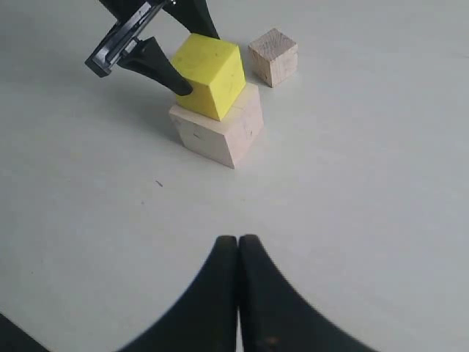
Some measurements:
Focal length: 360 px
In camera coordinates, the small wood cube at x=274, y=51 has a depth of nineteen inches.
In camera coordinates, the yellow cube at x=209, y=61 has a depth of fifteen inches.
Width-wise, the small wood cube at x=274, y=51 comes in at three inches.
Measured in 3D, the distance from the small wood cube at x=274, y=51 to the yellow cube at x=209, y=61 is six inches.
